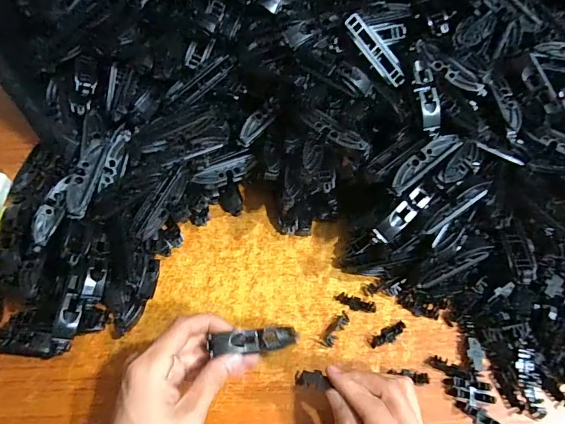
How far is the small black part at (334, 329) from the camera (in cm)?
34.1
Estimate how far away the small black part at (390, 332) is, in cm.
33.7
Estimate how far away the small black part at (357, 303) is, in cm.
35.2
